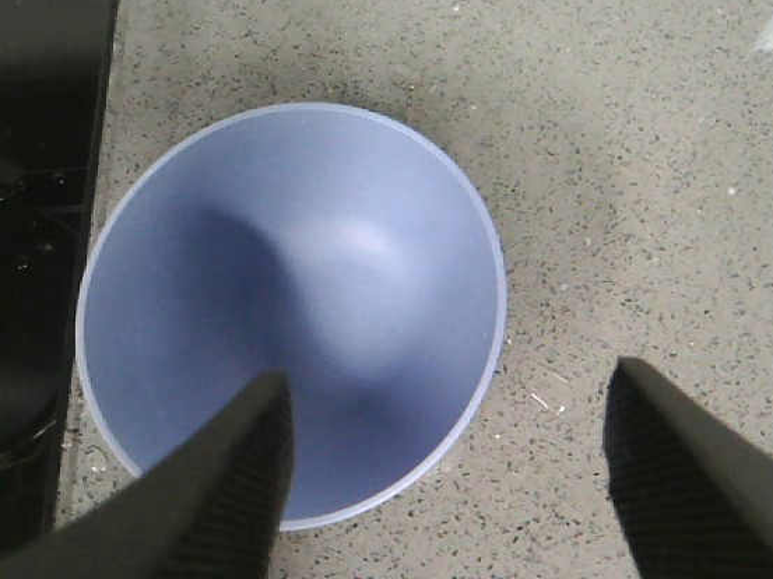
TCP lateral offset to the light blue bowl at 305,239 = Left by 6 cm
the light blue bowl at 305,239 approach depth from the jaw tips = 19 cm
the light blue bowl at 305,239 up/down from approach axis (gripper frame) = Down by 4 cm
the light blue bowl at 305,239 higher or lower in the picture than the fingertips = Higher
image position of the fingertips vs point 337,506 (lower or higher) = Higher
